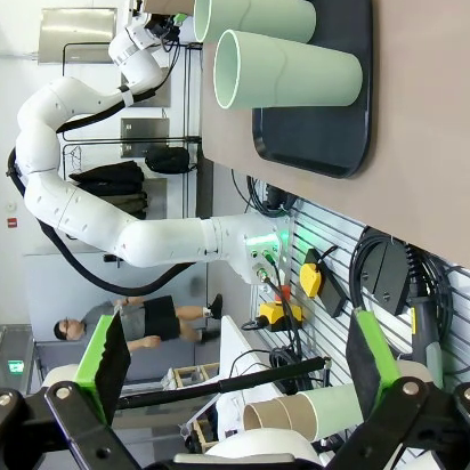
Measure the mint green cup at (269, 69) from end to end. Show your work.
Physical span ≈ 17.5 cm
Edge pixels: (213, 69), (361, 69)
Span in the image = 361 - 213 = 148 px
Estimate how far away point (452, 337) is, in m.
0.501
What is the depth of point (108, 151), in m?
4.186
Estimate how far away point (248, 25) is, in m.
0.508
